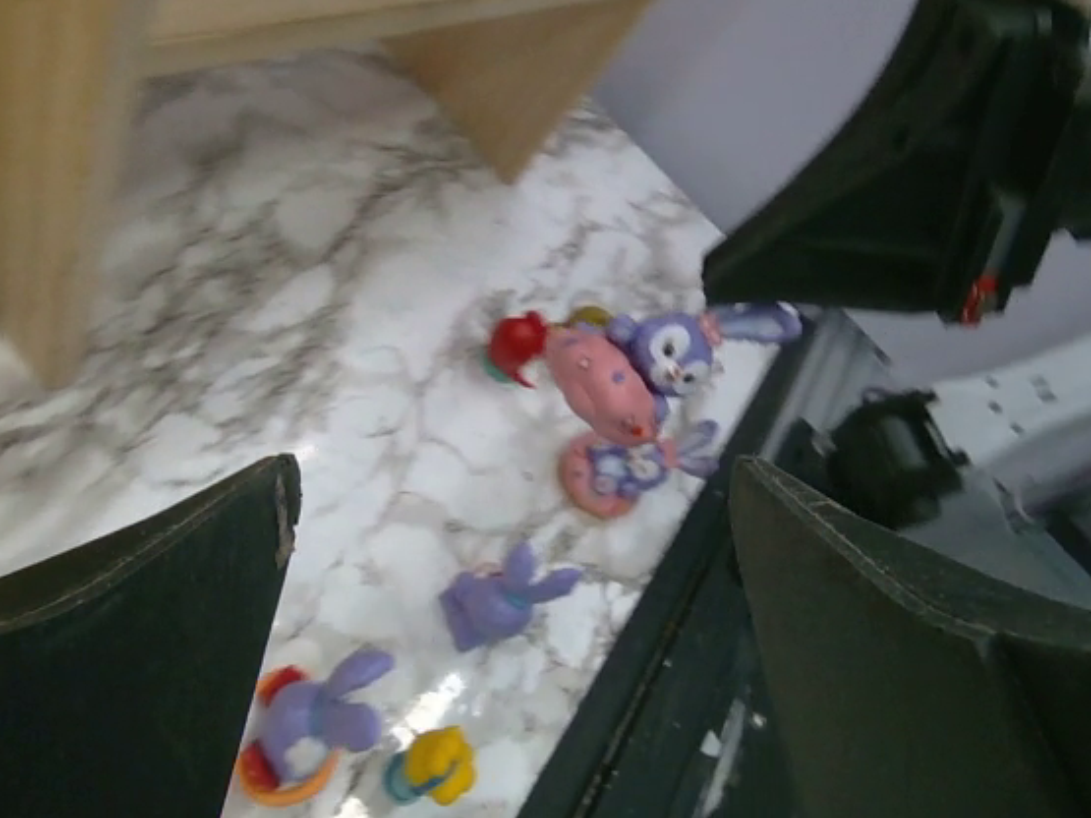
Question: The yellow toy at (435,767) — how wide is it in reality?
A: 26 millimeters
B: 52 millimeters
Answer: A

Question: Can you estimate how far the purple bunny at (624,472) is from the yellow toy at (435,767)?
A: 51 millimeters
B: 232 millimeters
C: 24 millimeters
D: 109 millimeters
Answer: B

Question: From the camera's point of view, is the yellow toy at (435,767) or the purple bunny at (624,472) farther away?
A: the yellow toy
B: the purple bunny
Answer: B

